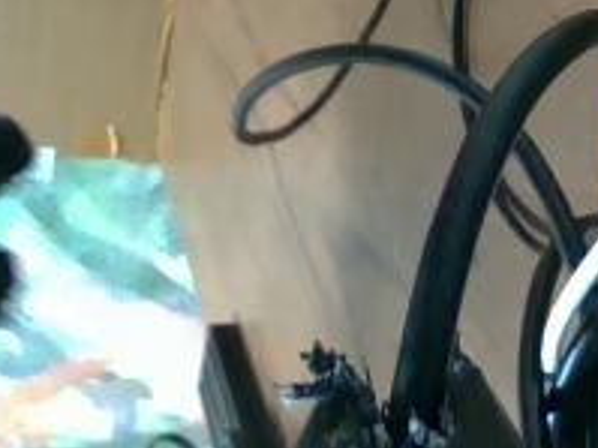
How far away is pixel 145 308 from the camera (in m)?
1.18

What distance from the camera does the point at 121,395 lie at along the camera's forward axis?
124.8cm

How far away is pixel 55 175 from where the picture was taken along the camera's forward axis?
1.05m

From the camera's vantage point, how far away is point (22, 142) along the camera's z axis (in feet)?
0.72

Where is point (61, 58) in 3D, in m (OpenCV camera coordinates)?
(-0.233, -0.165, 0.977)

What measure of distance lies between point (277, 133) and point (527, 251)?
312 mm

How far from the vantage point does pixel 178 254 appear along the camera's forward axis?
1141 mm

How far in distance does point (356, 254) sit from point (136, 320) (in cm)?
70.8

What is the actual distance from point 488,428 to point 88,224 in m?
1.05

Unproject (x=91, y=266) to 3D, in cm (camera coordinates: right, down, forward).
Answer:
(-22.8, 4.4, 112.9)

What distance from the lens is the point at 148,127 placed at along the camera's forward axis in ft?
3.42

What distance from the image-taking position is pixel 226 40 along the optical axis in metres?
0.78

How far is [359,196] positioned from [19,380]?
78.8cm

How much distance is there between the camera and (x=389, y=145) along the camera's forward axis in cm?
47.6

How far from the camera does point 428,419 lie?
85mm

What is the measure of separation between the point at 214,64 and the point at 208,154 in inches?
3.00

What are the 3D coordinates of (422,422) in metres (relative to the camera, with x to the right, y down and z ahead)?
(0.011, 0.017, 0.085)

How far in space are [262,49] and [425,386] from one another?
23.87 inches
